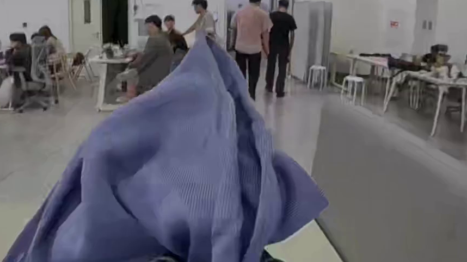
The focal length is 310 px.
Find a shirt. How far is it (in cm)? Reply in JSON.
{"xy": [253, 23], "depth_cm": 467.2}
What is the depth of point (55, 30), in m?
6.258
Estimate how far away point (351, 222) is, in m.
0.883
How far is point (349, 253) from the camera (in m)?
0.873
